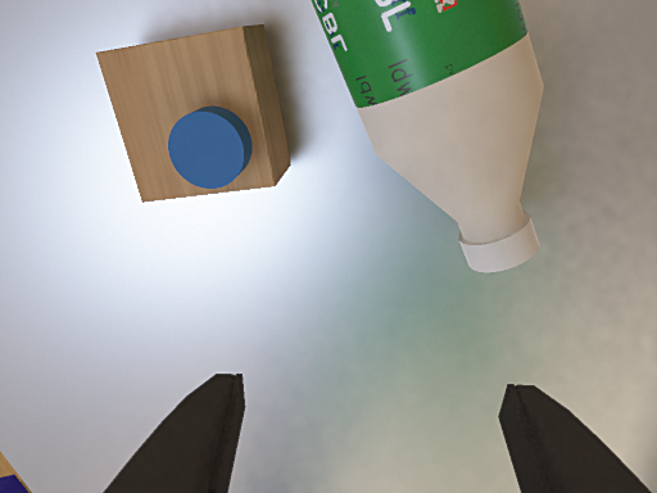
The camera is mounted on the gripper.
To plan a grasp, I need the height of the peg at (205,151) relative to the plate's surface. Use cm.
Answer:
1.3 cm
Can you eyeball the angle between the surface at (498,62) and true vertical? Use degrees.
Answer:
57 degrees
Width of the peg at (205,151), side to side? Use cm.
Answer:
3.1 cm
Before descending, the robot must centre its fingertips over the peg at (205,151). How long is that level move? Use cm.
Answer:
7.8 cm
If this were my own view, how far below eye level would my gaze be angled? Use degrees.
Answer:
65 degrees
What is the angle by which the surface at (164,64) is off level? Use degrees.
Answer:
0 degrees
